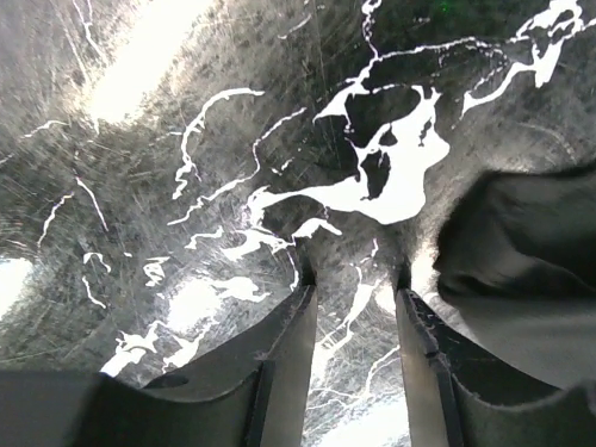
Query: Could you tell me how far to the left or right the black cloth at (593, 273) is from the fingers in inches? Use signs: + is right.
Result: 3.0
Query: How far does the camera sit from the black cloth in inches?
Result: 5.8
